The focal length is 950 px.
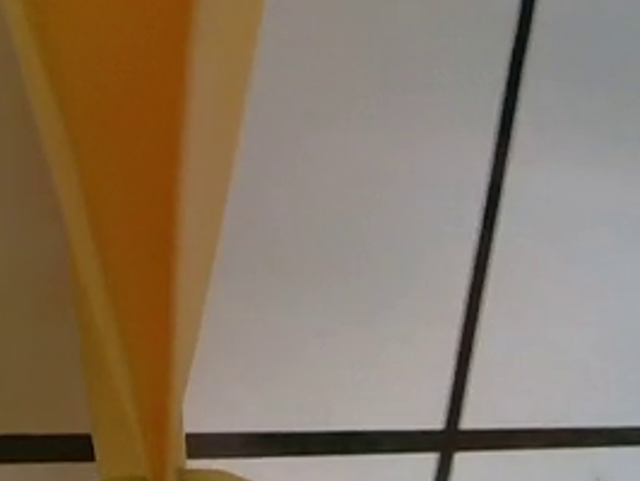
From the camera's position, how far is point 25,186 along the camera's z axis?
4.49 inches

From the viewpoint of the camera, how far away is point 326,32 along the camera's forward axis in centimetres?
13.8

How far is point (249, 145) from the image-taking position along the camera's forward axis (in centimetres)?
13.3

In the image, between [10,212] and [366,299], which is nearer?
[10,212]

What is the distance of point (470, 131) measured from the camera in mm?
158

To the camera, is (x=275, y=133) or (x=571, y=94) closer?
(x=275, y=133)

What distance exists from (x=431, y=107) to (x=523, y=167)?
23 millimetres

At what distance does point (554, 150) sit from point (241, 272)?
0.211 ft

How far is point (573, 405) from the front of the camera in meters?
0.185

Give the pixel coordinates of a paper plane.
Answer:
(121, 25)

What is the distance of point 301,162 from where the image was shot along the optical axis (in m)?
0.139

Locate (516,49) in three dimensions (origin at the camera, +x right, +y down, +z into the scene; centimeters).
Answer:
(3.1, -3.1, 16.1)

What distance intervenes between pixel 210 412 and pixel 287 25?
0.056 metres

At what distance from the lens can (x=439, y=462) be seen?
16.7 centimetres

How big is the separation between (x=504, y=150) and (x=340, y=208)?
0.112 ft

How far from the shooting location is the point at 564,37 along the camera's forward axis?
0.167 m

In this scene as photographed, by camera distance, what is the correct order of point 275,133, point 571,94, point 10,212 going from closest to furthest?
point 10,212, point 275,133, point 571,94

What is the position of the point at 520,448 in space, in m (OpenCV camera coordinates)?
(0.034, 0.036, 0.179)
